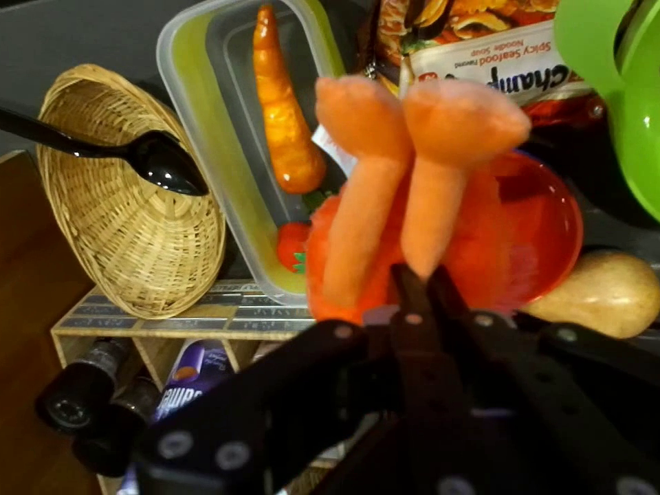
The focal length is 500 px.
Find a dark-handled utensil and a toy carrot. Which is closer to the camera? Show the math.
Dark-handled utensil: at (163, 163), depth: about 43.8 cm
Toy carrot: at (295, 155), depth: about 37.6 cm
Compare the depths: 37.6 < 43.8
Closer: toy carrot
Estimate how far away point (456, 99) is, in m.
0.14
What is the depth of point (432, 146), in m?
0.14
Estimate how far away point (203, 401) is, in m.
0.10
